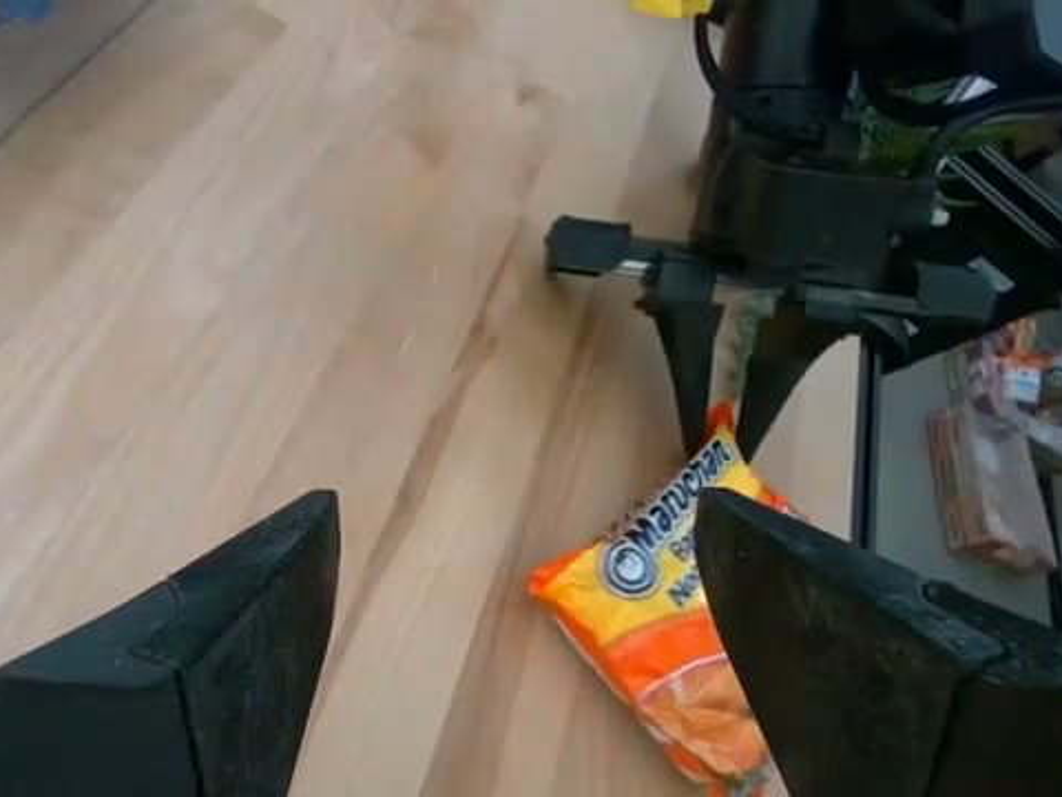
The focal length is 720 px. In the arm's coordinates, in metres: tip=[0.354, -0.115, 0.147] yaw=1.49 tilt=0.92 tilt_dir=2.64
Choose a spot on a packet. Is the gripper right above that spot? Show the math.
Packet: at (620, 590)
Going straight down, the gripper lands at: (272, 651)
Error right in the image: about 0.115 m
Error up in the image: about 0.024 m
Image right, in the arm's axes = (cos(yaw), sin(yaw)) = (cos(1.49), sin(1.49)) = (0.081, 0.997)
Image up, in the arm's axes = (-sin(yaw), cos(yaw)) = (-0.997, 0.081)
Move = error right * image right + error up * image up = 0.115 * (0.081, 0.997) + 0.024 * (-0.997, 0.081) = (-0.015, 0.117) m
New position = tip + move = (0.354, -0.115) + (-0.015, 0.117) = (0.339, 0.002) m
Distance to move = sqrt((-0.015)^2 + 0.117^2) = 0.118 m
Lined up (within 0.02 m)? 0.118 >= 0.02, so no
